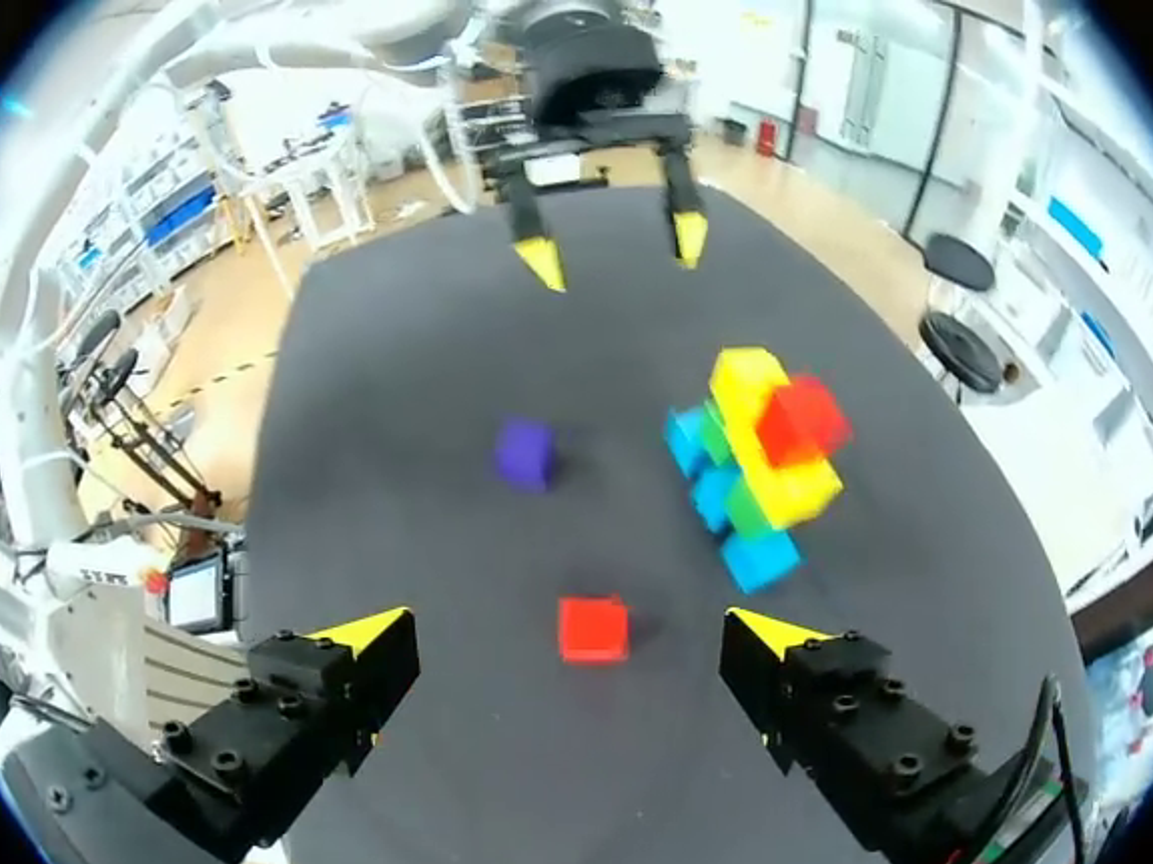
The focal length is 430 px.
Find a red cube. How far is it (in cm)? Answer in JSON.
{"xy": [592, 622], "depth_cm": 19.9}
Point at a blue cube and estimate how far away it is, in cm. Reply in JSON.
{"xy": [760, 560], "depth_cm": 21.7}
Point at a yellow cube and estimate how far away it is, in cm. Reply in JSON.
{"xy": [746, 371], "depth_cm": 21.1}
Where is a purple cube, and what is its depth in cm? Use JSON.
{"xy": [524, 446], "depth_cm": 25.8}
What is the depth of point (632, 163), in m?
2.722
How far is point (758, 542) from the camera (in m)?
0.217
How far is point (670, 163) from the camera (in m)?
0.222
